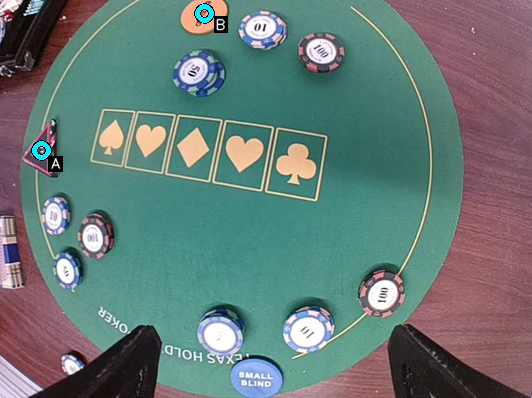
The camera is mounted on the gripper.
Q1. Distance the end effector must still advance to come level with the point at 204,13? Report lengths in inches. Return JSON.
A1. {"result_in": 9.1}

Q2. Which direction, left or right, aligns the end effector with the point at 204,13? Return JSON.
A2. {"result": "left"}

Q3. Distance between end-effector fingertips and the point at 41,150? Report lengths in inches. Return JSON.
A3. {"result_in": 12.4}

